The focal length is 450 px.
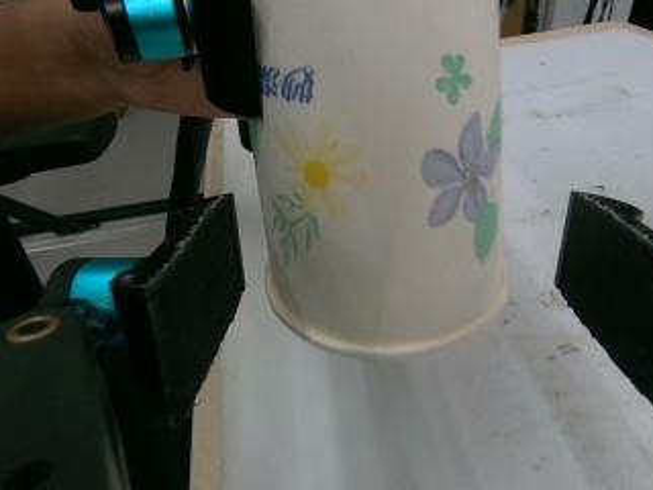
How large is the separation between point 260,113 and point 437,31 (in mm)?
39

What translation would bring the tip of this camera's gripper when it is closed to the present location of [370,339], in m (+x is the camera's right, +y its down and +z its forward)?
(-0.008, 0.016, -0.008)

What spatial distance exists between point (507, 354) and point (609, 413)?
4.7 cm

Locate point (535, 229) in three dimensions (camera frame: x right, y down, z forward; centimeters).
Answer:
(13.0, -1.0, 26.6)

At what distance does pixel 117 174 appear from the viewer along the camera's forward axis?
1802 millimetres

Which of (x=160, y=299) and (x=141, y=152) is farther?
(x=141, y=152)

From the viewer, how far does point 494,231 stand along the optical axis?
0.101 metres

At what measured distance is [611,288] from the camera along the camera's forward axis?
0.285 ft

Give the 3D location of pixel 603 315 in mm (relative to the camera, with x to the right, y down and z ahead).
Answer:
(59, 15, 89)

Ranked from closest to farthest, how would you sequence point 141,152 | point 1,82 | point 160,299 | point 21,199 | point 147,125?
point 160,299 < point 1,82 < point 21,199 < point 141,152 < point 147,125

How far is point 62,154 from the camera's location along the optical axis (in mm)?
374

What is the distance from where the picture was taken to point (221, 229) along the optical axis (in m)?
0.103

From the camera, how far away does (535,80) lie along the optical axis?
0.437 m

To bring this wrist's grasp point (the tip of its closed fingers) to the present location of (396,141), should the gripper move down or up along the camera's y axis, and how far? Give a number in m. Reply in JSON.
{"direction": "up", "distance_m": 0.026}

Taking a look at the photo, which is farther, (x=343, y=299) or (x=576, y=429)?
(x=576, y=429)

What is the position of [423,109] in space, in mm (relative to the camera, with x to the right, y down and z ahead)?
(19, -26, 84)

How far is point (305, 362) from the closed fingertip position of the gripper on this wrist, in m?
0.123

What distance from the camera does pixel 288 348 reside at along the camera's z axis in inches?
8.94

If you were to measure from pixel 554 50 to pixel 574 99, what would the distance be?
0.462ft

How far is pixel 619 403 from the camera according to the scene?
0.176 m

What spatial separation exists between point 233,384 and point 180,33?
166 millimetres

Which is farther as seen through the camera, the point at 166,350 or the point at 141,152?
the point at 141,152

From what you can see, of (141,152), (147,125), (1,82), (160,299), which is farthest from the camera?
(147,125)

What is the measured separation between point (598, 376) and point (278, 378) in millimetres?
146

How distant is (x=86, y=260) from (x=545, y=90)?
17.60 inches

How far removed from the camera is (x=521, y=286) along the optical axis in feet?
0.764

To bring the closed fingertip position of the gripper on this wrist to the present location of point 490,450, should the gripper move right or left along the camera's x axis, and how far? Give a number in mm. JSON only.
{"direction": "right", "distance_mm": 47}
